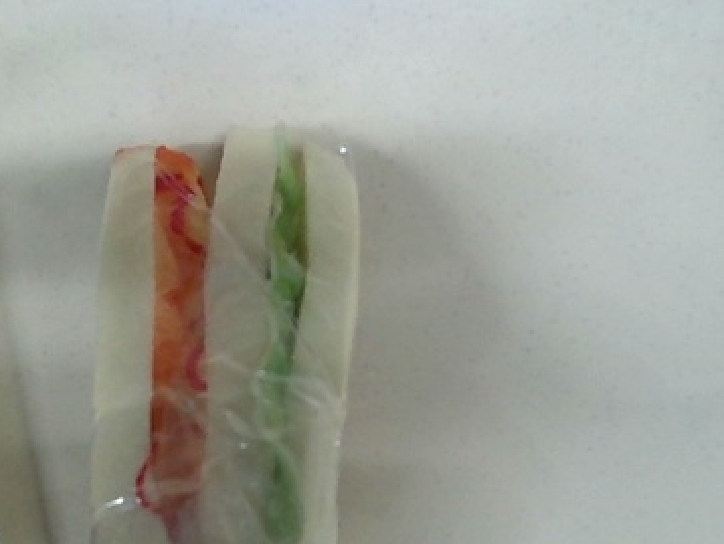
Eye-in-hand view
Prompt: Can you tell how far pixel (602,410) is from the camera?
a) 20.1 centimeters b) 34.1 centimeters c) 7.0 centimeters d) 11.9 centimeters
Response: a

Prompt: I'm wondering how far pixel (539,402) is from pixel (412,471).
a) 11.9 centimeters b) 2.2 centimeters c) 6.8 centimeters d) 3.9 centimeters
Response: d

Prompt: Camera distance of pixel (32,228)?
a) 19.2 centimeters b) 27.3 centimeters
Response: a

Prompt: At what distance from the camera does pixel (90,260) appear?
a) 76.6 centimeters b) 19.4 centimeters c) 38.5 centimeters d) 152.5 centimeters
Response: b

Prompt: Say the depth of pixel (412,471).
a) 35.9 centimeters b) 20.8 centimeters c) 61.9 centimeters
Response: b

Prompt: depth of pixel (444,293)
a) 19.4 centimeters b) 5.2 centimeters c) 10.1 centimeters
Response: a

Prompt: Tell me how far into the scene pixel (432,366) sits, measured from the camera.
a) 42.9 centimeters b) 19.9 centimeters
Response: b

